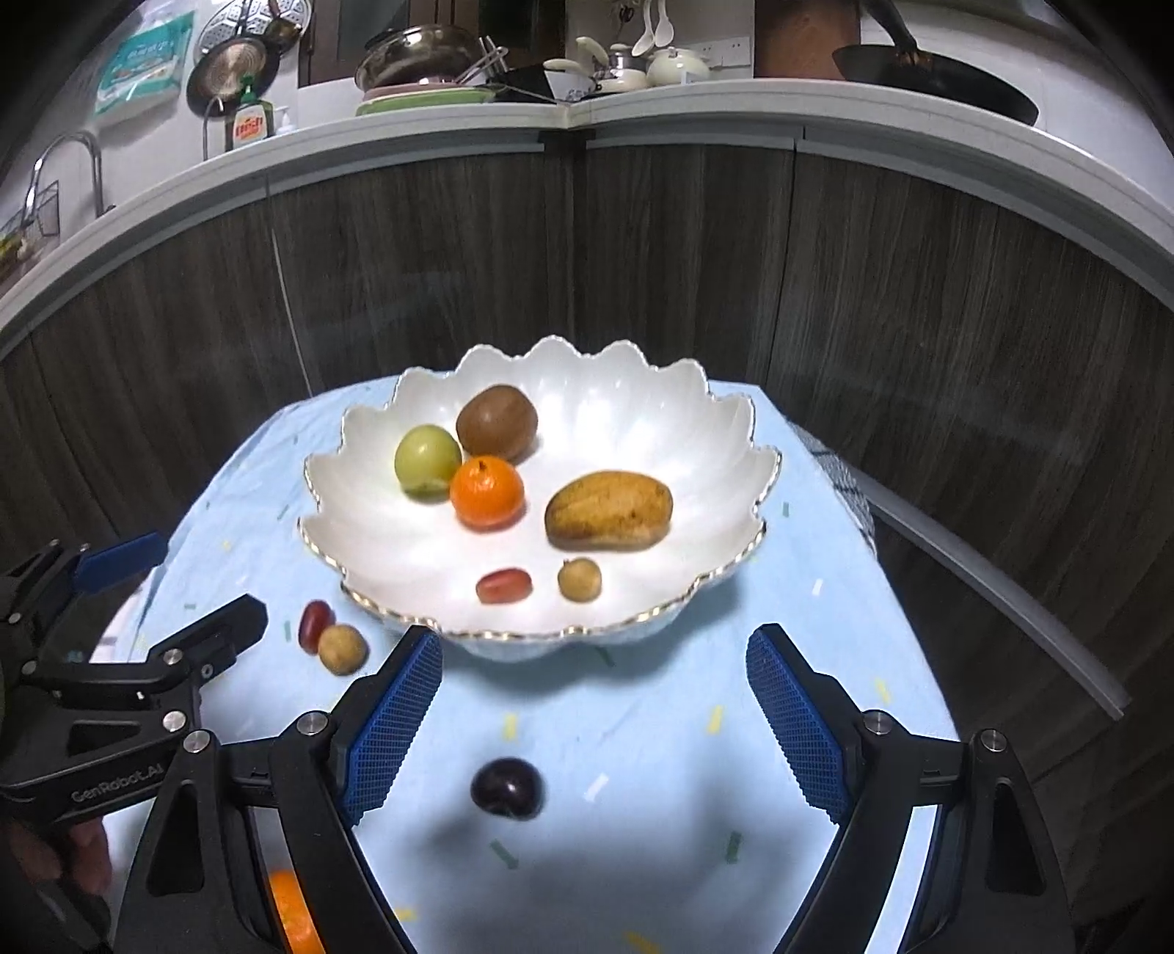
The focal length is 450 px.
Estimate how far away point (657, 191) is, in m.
0.46
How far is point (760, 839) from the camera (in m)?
0.14
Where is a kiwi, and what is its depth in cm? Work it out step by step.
Pixel: (497, 423)
Edge pixels: (459, 414), (537, 430)
Span in pixels = √((537 − 459)² + (430 − 414)²) = 80 px
Actual span ≈ 5.9 cm
Distance = focal length × actual span / span in pixels = 450 × 5.9 / 80 = 33.2 cm
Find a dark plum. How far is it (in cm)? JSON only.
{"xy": [507, 788], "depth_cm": 14.9}
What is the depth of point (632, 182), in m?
0.48
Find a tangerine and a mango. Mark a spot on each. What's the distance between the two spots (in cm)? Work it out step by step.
Tangerine: at (488, 492), depth ≈ 26.6 cm
Mango: at (610, 510), depth ≈ 25.1 cm
Difference across the image ≈ 7.3 cm
Depth difference = 26.6 − 25.1 = 1.5 cm
Distance = √(difference across the image² + depth difference²) = √(7.3² + 1.5²) = 7.5 cm
